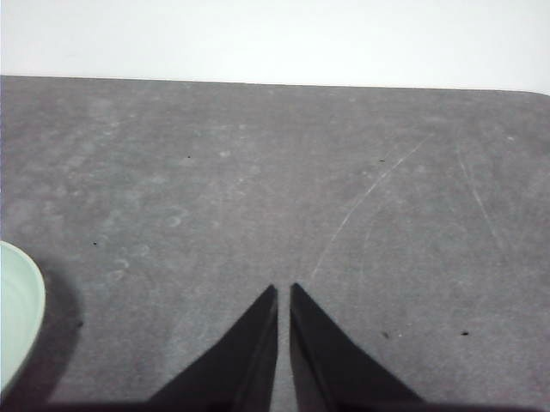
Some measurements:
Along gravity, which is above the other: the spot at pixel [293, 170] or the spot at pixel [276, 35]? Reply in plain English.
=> It's the spot at pixel [276, 35].
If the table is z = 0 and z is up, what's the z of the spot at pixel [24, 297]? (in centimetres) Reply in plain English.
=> It's 1.6 centimetres up.
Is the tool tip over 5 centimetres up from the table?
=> Yes
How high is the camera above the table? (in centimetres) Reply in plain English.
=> It's 20.9 centimetres up.
